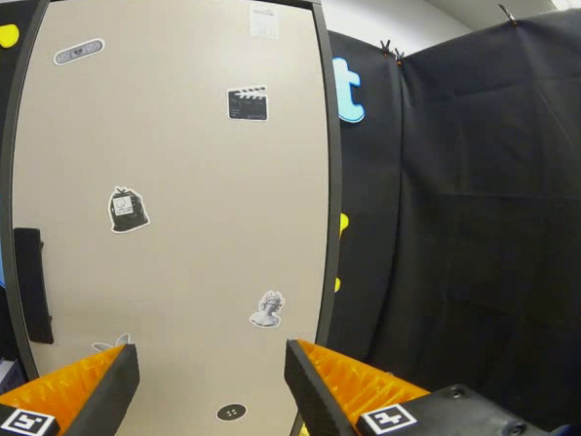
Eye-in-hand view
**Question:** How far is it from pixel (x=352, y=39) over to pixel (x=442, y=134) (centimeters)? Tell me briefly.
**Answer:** roughly 53.1 cm

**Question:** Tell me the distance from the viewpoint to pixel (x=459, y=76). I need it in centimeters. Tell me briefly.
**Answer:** About 85.8 cm.

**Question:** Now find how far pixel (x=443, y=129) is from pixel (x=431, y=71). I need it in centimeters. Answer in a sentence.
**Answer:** I'd say 24.4 cm.

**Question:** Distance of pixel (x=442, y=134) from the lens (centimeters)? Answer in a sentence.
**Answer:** Its depth is about 96.8 cm.

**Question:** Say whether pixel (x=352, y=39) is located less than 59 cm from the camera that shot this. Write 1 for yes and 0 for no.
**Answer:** 0

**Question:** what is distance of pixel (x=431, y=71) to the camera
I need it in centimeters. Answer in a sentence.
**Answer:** Its depth is about 95.2 cm.

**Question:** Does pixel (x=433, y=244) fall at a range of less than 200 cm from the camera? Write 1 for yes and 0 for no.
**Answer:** 1

